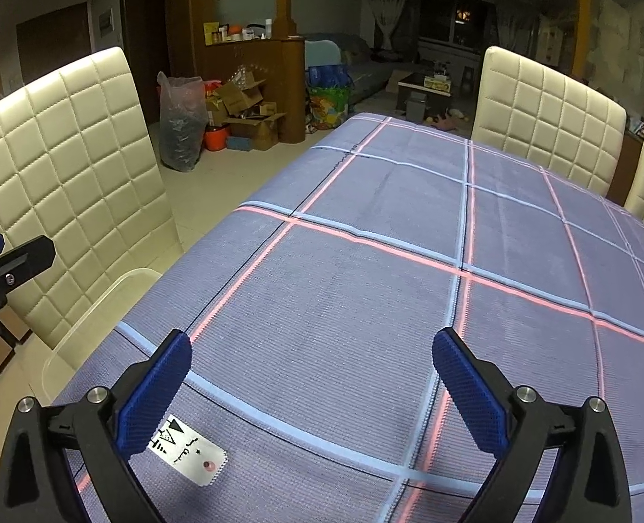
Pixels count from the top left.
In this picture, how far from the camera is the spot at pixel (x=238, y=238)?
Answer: 252 millimetres
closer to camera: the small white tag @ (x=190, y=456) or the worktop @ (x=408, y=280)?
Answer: the small white tag
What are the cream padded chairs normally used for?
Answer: Sitting on.
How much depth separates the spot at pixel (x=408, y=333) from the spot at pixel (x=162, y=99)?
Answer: 1510 millimetres
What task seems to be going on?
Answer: The gripper seems to be reaching for a small white tag on the table.
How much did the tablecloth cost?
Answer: Can't tell from the photo.
